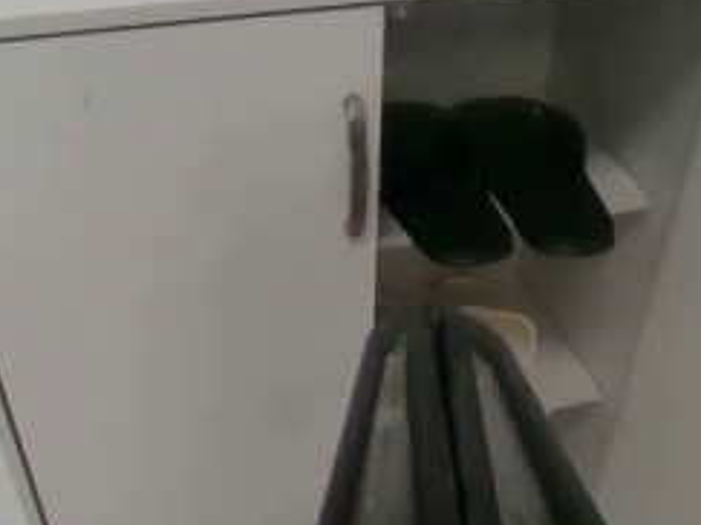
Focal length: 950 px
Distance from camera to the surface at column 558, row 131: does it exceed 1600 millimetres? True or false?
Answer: false
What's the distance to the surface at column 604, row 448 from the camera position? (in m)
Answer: 0.787 metres
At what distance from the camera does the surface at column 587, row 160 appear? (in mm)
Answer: 720 millimetres
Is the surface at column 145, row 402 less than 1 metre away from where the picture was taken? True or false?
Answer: true
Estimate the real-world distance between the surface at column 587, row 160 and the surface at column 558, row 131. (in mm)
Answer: 41 millimetres
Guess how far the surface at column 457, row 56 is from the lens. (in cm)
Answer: 78.0 centimetres
